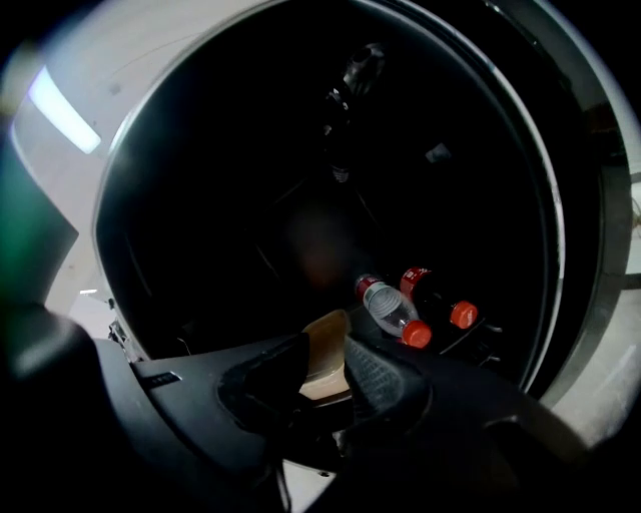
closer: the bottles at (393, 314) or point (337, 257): the bottles at (393, 314)
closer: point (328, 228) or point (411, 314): point (411, 314)
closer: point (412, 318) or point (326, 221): point (412, 318)
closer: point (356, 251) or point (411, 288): point (411, 288)
